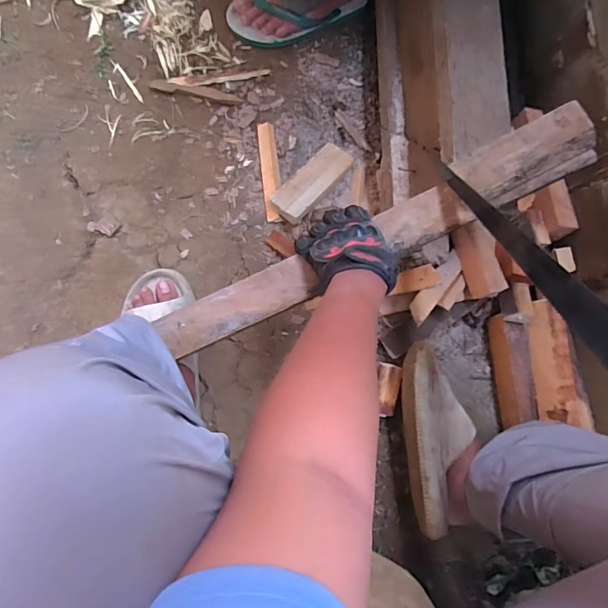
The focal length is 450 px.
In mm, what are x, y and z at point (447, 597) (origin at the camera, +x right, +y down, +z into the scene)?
(232, 473, 724)

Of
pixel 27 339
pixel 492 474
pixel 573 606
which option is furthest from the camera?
pixel 27 339

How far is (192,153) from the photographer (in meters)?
0.793

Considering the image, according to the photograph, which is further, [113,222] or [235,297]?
[113,222]

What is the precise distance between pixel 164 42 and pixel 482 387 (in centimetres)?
83.5

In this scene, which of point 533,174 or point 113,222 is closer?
point 533,174

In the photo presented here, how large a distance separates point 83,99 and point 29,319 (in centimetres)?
39.8

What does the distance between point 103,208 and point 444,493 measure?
2.335ft

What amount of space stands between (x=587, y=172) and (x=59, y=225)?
867 mm

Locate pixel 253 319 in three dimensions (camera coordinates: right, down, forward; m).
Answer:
(-0.065, 0.020, 0.578)

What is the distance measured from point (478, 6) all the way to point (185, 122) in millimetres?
502

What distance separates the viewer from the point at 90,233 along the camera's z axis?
2.498 ft

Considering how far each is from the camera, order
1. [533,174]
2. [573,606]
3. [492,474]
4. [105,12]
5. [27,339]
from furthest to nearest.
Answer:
[105,12] → [27,339] → [492,474] → [533,174] → [573,606]

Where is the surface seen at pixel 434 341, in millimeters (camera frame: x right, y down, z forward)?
(230, 66, 791)

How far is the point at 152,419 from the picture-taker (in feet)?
0.770

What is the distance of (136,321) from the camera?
531 millimetres

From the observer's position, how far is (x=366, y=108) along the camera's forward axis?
84.4 centimetres

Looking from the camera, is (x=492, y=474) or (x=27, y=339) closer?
(x=492, y=474)

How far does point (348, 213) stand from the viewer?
57.9 centimetres

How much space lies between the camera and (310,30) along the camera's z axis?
32.34 inches

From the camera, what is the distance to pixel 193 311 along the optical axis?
0.584 meters

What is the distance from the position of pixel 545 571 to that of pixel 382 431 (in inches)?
13.32

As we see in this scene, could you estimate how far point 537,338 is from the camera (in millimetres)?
712
